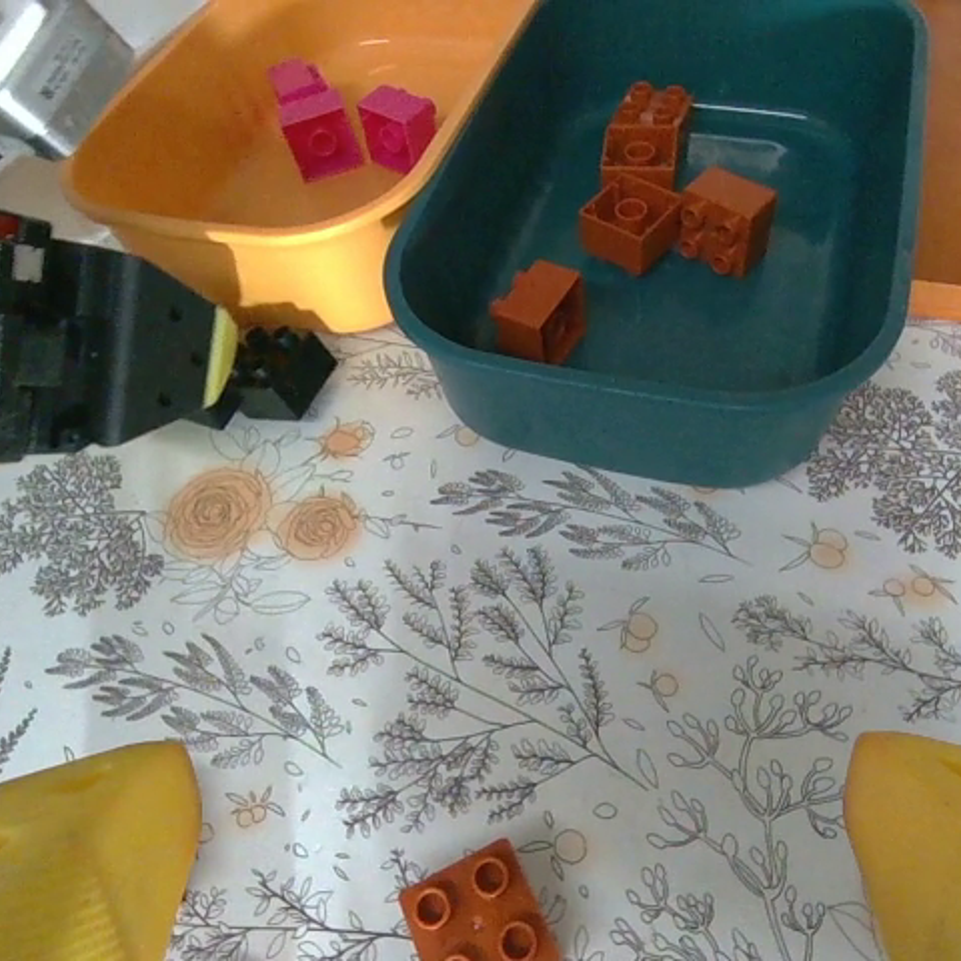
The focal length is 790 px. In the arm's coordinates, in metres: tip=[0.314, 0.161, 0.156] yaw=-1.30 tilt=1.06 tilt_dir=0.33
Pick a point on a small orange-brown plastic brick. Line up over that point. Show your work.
Small orange-brown plastic brick: at (477, 911)
Going straight down, the gripper lands at: (578, 915)
Offset right in the image ≈ -0.024 m
Offset up in the image ≈ -0.001 m
Image right, in the arm's axes = (cos(yaw), sin(yaw)) = (cos(-1.30), sin(-1.30)) = (0.267, -0.964)
Image up, in the arm's axes = (-sin(yaw), cos(yaw)) = (0.964, 0.267)
Move = offset right * image right + offset up * image up = -0.024 * (0.267, -0.964) + (-0.001) * (0.964, 0.267) = (-0.007, 0.023) m
Target = tip + move = (0.314, 0.161) + (-0.007, 0.023) = (0.307, 0.184) m
Distance to move = sqrt((-0.007)^2 + 0.023^2) = 0.024 m
Lined up before the move (within 0.02 m)? 0.024 >= 0.02, so no
